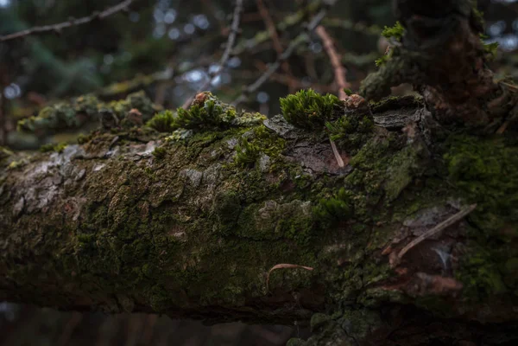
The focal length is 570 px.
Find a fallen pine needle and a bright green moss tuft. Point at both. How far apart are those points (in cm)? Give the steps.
Fallen pine needle: at (437, 229), depth: about 25.0 cm
Bright green moss tuft: at (205, 116), depth: about 31.2 cm
Difference in the image plane: about 12.0 cm
Depth difference = 31.2 - 25.0 = 6.2 cm
Straight-line distance = sqrt(difference in the image plane^2 + depth difference^2) = sqrt(12.0^2 + 6.2^2) = 13.5 cm
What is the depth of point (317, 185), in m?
0.27
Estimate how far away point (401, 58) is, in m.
0.24
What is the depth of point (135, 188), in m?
0.31
